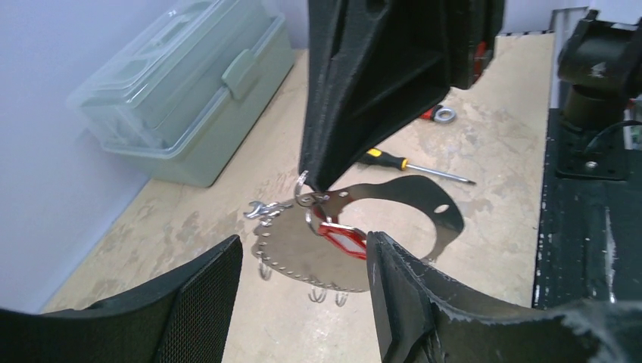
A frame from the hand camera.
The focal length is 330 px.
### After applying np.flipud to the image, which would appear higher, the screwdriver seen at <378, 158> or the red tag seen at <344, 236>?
the red tag

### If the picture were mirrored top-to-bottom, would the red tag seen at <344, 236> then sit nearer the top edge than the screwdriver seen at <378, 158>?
yes

